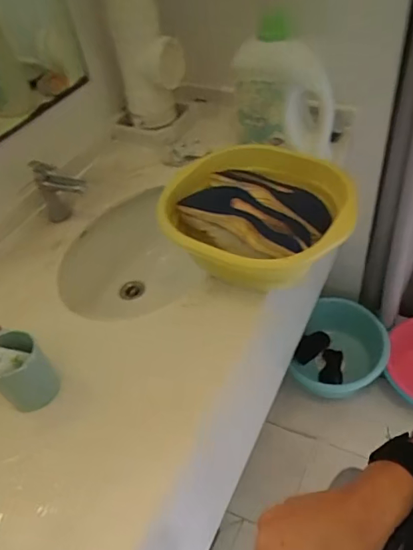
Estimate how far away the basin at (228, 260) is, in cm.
88.8
